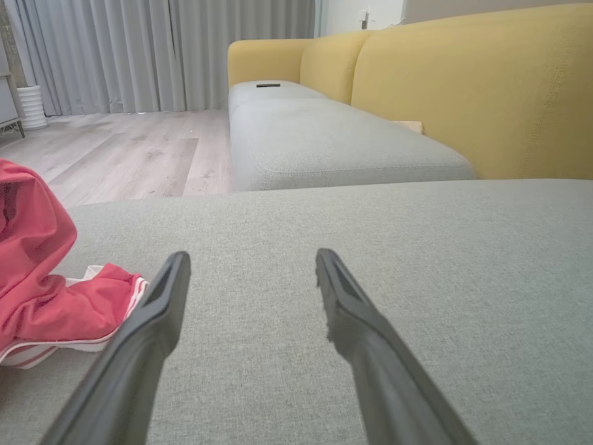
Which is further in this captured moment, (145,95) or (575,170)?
(145,95)

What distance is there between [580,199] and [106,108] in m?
4.100

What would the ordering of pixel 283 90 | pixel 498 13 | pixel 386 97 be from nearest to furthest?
pixel 498 13
pixel 386 97
pixel 283 90

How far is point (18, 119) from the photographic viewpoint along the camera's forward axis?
230.3 cm

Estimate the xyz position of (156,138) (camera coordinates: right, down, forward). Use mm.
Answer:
(-1087, -655, 2370)

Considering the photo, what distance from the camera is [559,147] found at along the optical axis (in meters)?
0.765

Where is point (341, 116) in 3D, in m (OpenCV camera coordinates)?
(0.154, -0.370, 1.155)

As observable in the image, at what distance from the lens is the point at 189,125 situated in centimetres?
284.7

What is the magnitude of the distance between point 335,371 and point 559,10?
0.918m

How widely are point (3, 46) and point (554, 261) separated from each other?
3909 millimetres

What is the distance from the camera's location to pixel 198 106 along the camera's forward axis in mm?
3651

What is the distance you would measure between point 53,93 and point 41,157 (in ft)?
6.363

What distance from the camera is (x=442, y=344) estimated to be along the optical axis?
253mm

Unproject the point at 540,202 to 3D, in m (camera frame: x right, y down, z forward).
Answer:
(0.345, -0.029, 0.495)

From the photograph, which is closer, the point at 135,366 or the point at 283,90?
the point at 135,366

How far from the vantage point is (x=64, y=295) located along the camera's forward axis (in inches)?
7.84

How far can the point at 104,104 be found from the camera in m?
3.390

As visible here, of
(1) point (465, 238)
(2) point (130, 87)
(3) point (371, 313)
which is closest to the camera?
(3) point (371, 313)

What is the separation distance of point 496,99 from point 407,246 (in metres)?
0.678

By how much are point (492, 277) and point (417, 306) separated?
3.61 inches

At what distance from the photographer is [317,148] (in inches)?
31.97

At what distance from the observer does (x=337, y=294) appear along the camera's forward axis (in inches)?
3.33

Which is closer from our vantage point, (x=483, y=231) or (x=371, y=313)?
(x=371, y=313)
